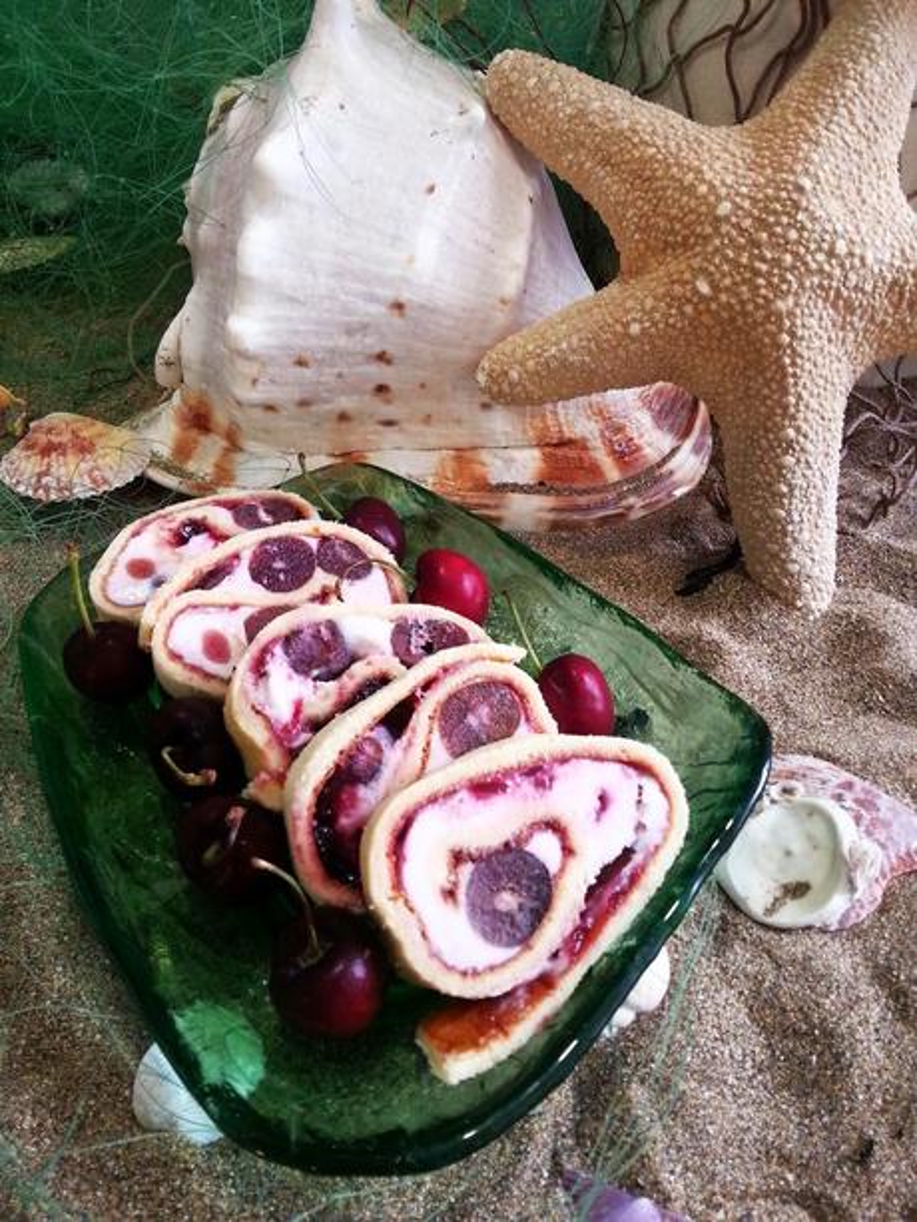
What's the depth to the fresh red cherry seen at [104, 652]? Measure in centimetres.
41.7 centimetres
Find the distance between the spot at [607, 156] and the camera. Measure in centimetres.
51.0 centimetres
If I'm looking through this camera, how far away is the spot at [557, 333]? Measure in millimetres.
507 millimetres
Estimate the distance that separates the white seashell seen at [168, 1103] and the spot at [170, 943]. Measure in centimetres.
3.8 centimetres
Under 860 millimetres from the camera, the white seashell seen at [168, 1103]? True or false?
True
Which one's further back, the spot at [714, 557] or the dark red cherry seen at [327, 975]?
The spot at [714, 557]
